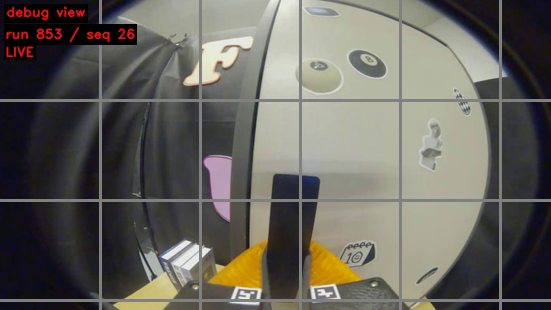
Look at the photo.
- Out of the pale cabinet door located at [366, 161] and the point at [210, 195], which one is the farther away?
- the point at [210, 195]
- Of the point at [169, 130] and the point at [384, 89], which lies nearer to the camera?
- the point at [384, 89]
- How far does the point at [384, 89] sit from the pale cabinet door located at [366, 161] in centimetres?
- 9.5cm
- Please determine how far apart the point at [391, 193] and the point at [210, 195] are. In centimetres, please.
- 56.8cm
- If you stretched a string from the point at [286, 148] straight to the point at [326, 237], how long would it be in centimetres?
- 10.1cm
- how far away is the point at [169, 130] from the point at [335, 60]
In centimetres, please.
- 67.3cm
